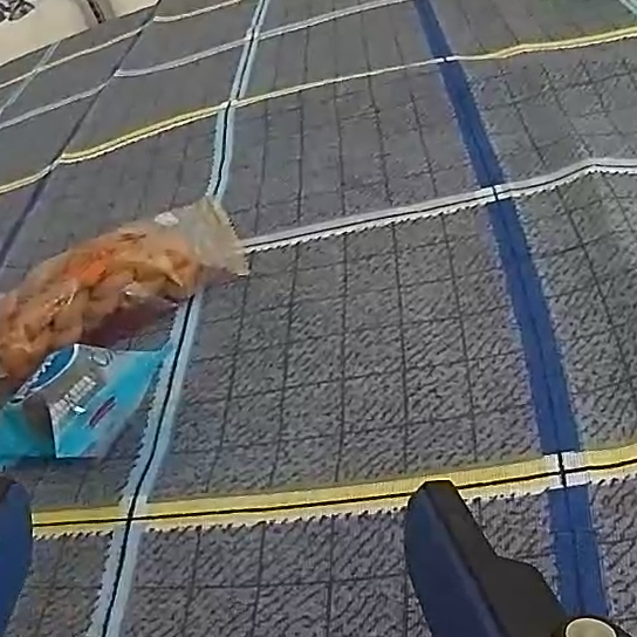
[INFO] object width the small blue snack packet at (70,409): 0.041 m
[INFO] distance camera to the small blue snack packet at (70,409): 0.187 m
